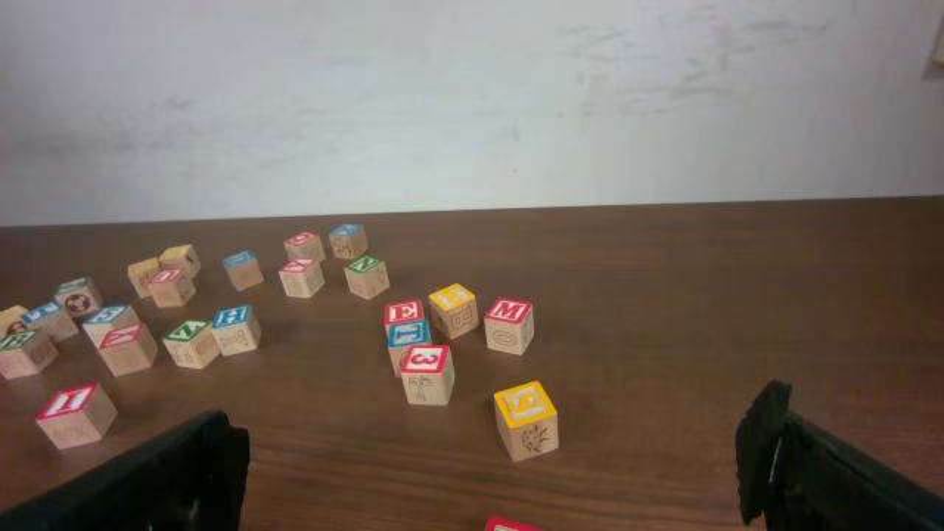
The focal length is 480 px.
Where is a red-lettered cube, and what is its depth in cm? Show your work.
Pixel: (129, 347)
Opposite edges: (122, 329), (134, 370)
Span in pixels = sqrt((134 - 122)^2 + (370 - 329)^2) = 43 px
Physical span: about 3.7 cm
Distance = focal length * physical span / span in pixels = 480 * 3.7 / 43 = 41.3 cm
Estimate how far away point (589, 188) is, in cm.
60.0
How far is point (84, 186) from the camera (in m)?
0.741
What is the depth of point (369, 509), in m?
0.274
